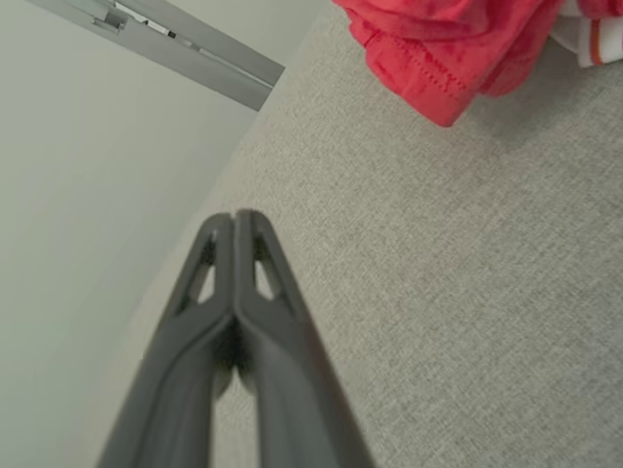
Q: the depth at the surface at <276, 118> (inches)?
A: approx. 16.3in
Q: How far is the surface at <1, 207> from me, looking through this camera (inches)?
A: approx. 29.4in
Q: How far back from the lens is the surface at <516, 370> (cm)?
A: approx. 19.6cm
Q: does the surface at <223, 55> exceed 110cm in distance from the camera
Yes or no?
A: no
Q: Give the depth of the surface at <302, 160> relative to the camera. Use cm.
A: approx. 34.8cm
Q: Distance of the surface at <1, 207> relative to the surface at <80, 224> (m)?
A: approx. 0.114m
